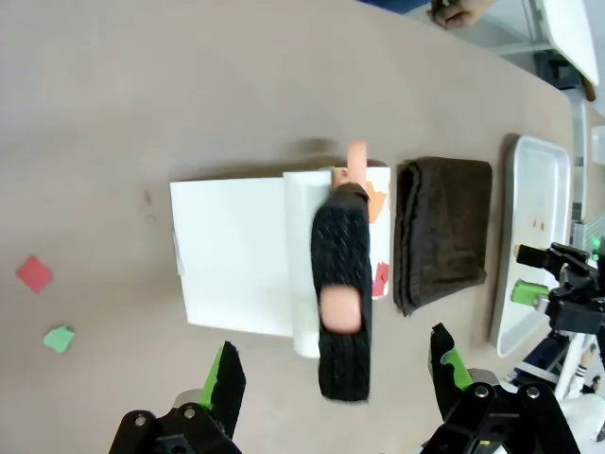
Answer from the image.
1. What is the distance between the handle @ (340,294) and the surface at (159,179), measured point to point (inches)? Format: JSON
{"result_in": 6}
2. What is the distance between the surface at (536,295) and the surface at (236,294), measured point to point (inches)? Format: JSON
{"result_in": 11}
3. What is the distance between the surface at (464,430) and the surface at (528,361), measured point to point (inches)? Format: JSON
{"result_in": 97}
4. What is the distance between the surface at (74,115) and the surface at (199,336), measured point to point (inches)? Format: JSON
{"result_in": 7}
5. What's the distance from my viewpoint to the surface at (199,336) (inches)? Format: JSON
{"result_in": 10}
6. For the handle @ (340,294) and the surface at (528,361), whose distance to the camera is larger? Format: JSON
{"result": "surface at (528,361)"}
